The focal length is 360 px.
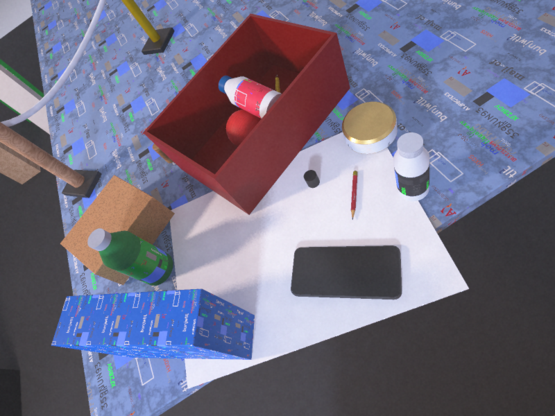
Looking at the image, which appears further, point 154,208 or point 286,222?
point 154,208

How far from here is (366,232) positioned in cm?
52.5

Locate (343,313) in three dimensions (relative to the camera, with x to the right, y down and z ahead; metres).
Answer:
(0.088, 0.143, 0.484)

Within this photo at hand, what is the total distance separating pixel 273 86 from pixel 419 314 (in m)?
0.951

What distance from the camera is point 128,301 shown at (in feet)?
1.410

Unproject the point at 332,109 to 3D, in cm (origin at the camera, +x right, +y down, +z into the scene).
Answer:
(10.0, -17.8, 65.2)

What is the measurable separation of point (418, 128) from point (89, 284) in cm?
64.4

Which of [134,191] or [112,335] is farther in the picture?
[134,191]

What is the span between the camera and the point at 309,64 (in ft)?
1.810

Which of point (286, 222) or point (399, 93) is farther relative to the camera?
point (399, 93)

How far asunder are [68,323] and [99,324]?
51 millimetres

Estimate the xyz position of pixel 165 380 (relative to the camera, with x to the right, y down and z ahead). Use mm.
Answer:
(-166, 256, 533)

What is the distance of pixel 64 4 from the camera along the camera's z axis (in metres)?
1.347

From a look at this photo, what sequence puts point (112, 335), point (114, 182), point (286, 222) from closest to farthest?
point (112, 335), point (286, 222), point (114, 182)

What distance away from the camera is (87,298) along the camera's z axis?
455 millimetres

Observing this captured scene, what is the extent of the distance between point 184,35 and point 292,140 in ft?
1.831

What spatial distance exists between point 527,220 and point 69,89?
1.551 metres

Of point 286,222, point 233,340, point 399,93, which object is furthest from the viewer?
point 399,93

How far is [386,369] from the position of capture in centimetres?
121.1

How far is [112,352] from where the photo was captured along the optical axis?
494 mm

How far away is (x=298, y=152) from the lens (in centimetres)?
63.4

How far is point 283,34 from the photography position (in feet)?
2.124

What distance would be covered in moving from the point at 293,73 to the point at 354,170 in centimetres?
28.3
